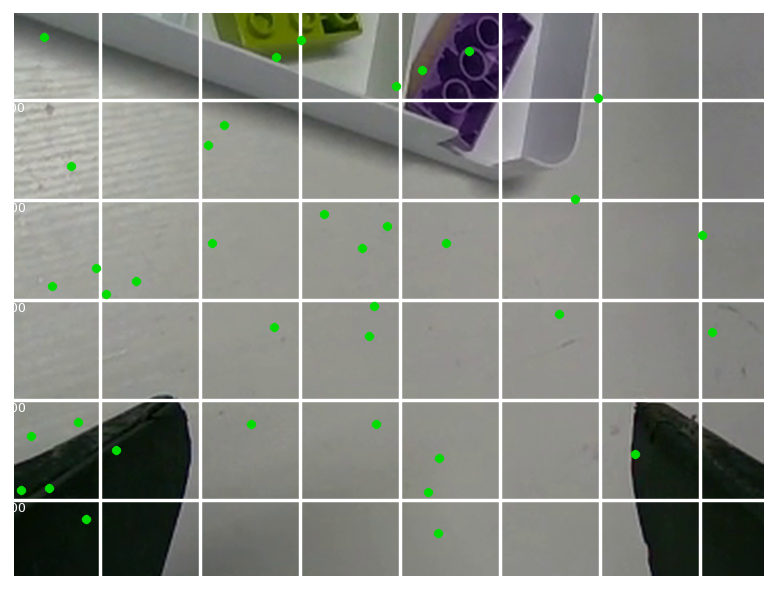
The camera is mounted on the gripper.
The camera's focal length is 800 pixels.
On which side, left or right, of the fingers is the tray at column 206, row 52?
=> left
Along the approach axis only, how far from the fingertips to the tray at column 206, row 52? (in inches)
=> approx. 6.0 in
